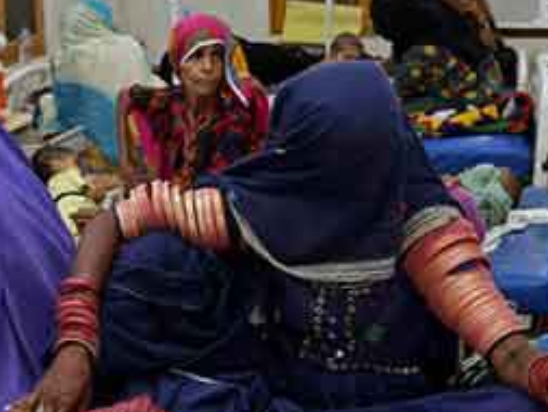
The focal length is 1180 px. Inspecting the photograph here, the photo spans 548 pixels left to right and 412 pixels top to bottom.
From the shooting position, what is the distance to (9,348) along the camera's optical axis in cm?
231

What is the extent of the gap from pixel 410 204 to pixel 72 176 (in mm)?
2029

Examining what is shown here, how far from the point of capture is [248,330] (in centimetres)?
238

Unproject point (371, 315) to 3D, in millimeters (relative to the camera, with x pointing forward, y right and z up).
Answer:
(2290, 184, -210)

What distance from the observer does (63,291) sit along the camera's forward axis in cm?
231

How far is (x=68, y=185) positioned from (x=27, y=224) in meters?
1.60

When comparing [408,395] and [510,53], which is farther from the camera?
[510,53]

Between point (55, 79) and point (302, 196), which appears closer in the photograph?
point (302, 196)

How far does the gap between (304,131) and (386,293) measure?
348 mm

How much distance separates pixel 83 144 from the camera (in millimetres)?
4697

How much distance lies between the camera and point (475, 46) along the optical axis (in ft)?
19.3

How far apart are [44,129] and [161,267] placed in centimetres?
311

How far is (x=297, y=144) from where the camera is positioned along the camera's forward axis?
2254mm

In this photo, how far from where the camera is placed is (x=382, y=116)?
2241 millimetres

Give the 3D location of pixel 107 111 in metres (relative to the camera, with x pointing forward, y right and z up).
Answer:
(5.16, -0.73, 0.41)

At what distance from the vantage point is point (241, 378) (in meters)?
2.33

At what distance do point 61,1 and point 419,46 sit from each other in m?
1.86

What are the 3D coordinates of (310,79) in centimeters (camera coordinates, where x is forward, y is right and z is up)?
(229, 7, 24)

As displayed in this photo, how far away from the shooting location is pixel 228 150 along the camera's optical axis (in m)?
3.79

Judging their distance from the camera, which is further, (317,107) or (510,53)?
(510,53)

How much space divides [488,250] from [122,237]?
4.64 feet
